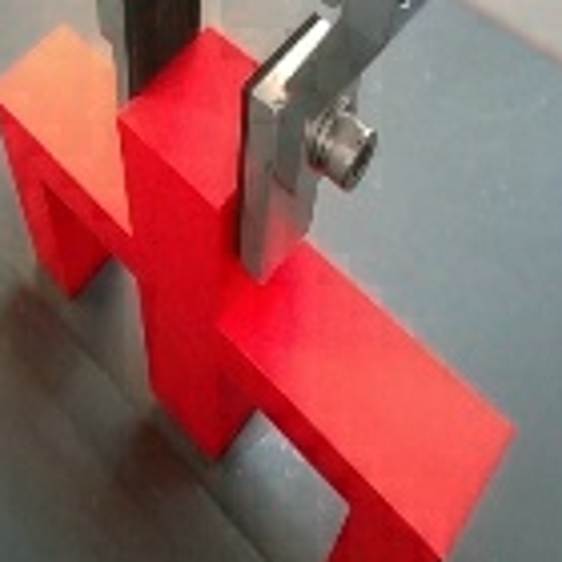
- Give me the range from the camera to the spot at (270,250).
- 5.8 in
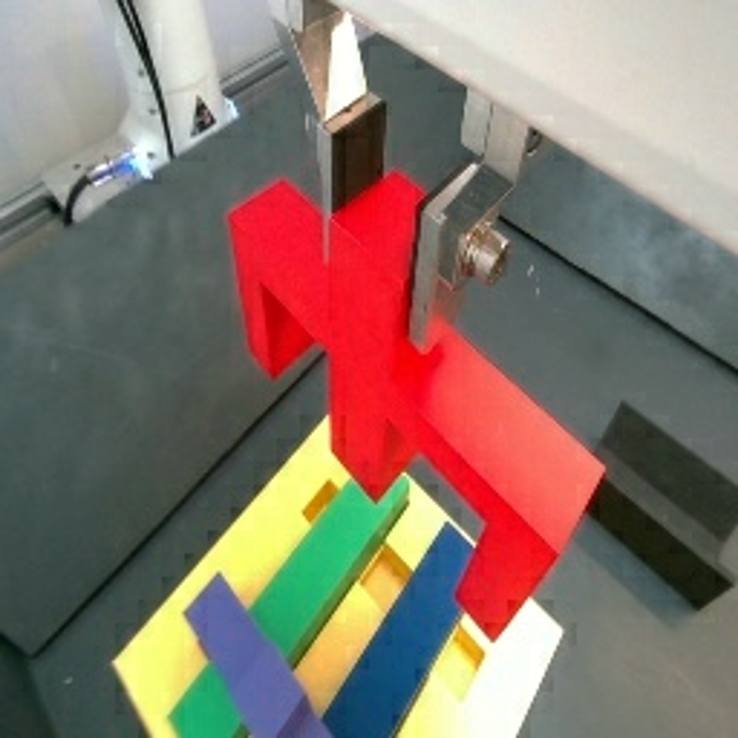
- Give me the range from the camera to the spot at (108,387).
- 15.6 in
